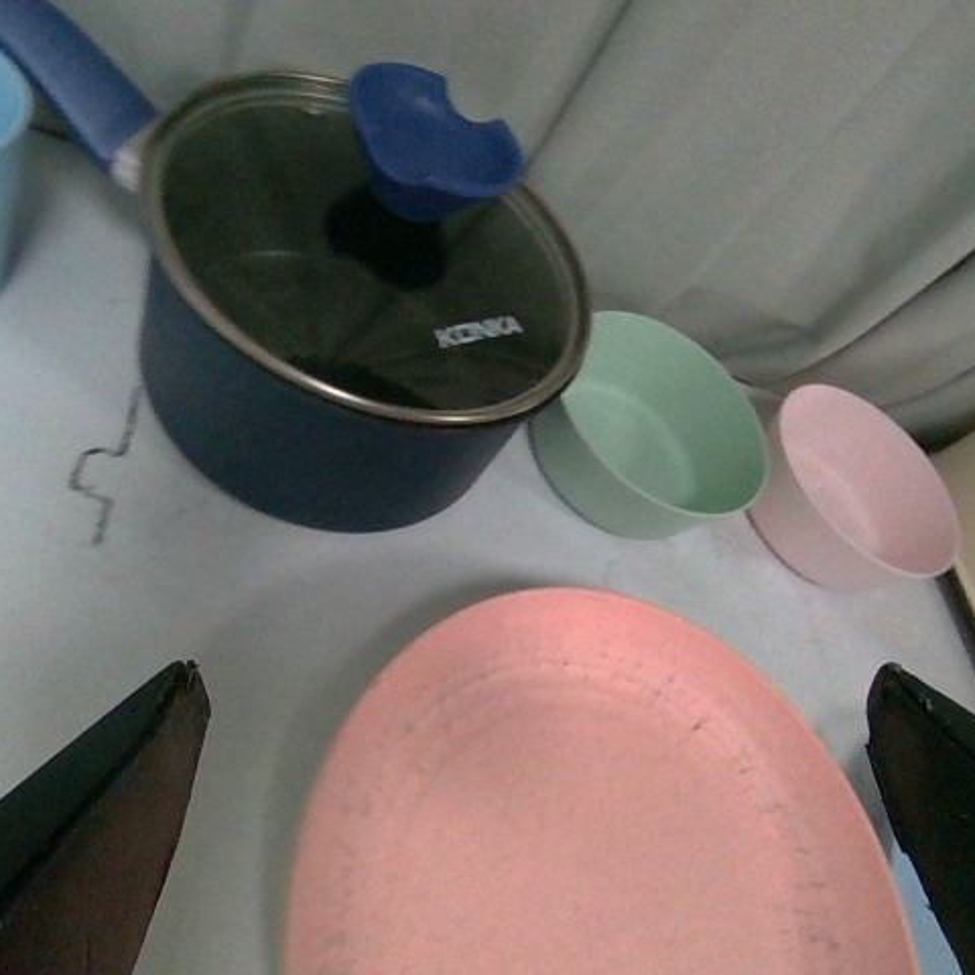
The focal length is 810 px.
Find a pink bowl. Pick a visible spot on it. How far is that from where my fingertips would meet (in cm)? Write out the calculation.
Where the fingertips would meet: pixel (517, 670), depth ~ 10.2 cm
Pink bowl: pixel (856, 512), depth ~ 47.0 cm
Forward = object depth - fingertip depth = 47.0 - 10.2 = 36.8 cm
Right of the fingertips ~ 23.0 cm
Down from the fingertips ~ -1.4 cm
Total distance = sqrt(forward**2 + right**2 + down**2) = sqrt(36.8**2 + 23.0**2 + (-1.4)**2) = 43.4 cm
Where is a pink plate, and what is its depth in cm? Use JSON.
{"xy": [565, 787], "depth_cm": 29.2}
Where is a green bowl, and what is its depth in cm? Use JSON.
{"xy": [653, 445], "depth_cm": 42.5}
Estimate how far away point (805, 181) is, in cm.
36.0
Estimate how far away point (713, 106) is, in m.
0.317
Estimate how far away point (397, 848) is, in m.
0.254
